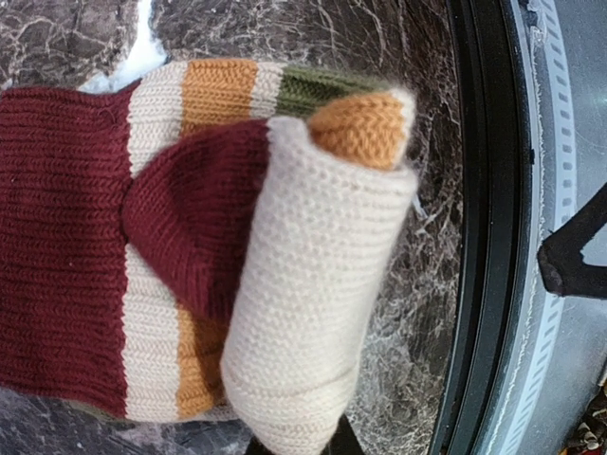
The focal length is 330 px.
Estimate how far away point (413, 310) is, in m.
0.113
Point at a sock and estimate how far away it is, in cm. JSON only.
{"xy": [334, 203], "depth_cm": 4.0}
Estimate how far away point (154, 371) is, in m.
0.062
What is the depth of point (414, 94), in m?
0.101
